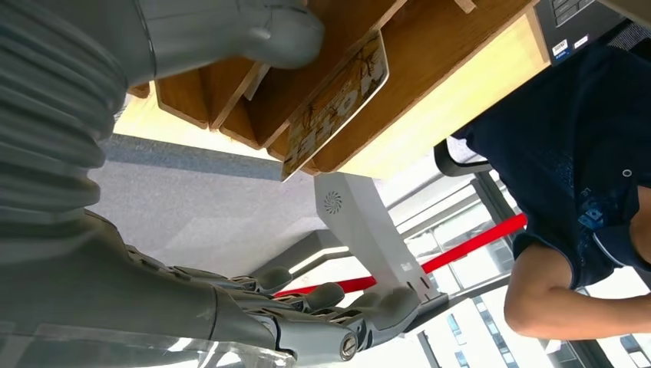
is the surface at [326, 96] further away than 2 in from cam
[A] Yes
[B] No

A

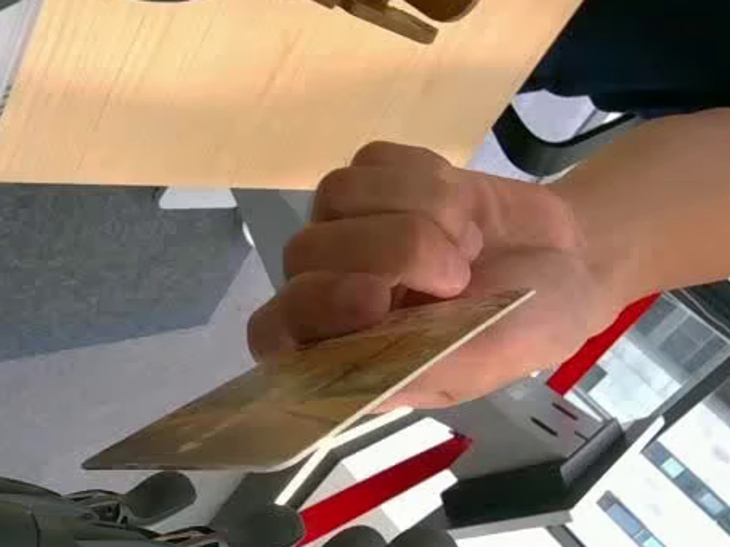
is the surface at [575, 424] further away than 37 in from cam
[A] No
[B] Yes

B

